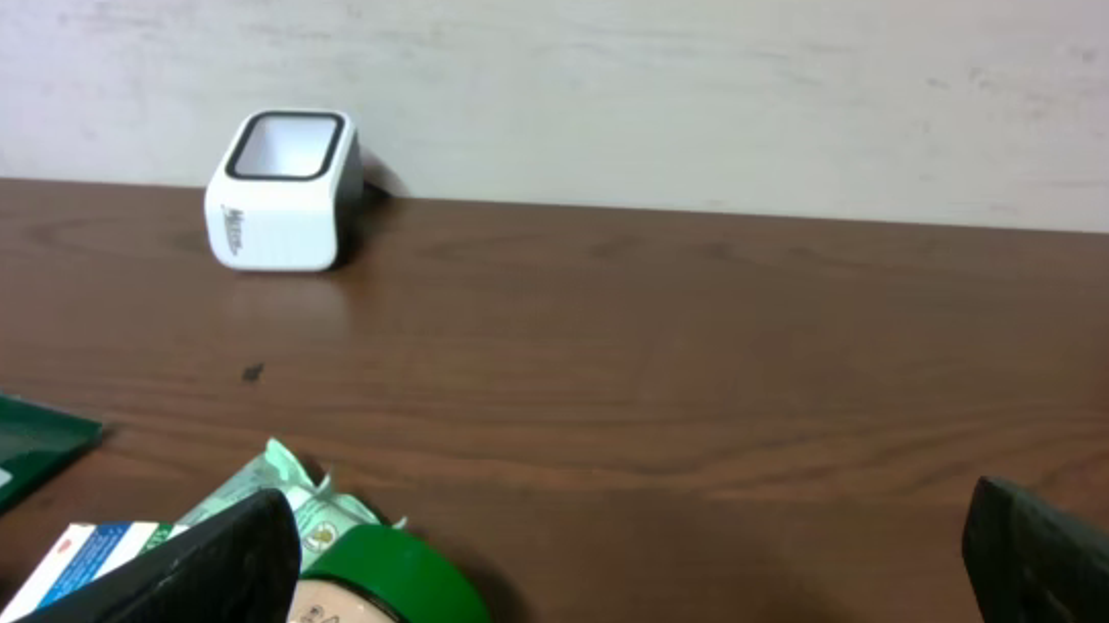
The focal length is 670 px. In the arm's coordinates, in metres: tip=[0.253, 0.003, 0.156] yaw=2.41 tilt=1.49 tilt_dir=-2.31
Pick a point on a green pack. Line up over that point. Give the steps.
Green pack: pixel (27, 438)
Spot straight below the gripper: below the picture
Gap right in the picture ≈ -0.286 m
Gap up in the picture ≈ 0.180 m
Picture right, in the arm's axes = (cos(yaw), sin(yaw)) = (cos(2.41), sin(2.41)) = (-0.744, 0.668)
Picture up, in the arm's axes = (-sin(yaw), cos(yaw)) = (-0.668, -0.744)
Move = gap right · picture right + gap up · picture up = -0.286 · (-0.744, 0.668) + 0.180 · (-0.668, -0.744) = (0.093, -0.325) m
Target = tip + move = (0.253, 0.003) + (0.093, -0.325) = (0.346, -0.322) m
Distance to move = √(0.093² + (-0.325)²) = 0.338 m
Lined up already (within 0.02 m)? 0.338 ≥ 0.02, so no
